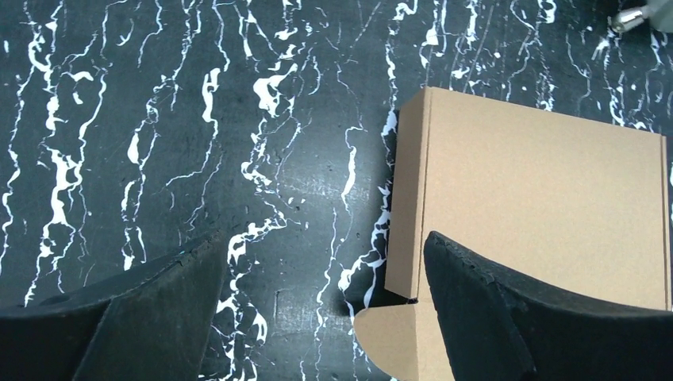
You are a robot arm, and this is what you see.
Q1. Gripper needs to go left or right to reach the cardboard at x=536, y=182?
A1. Right, that's it.

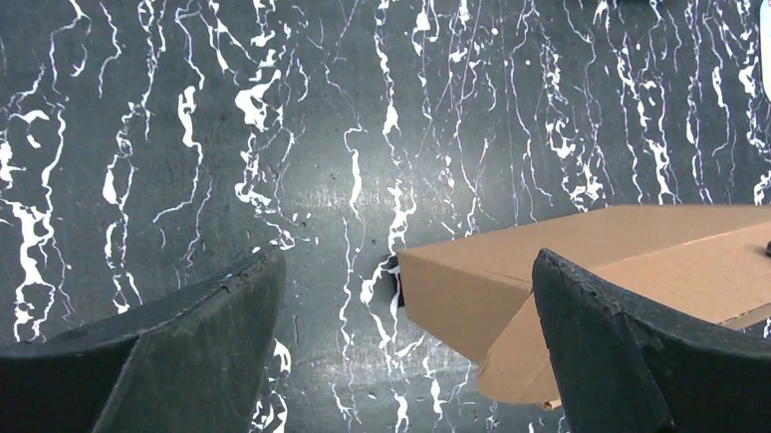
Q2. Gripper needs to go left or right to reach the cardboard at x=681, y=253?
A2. Right, that's it.

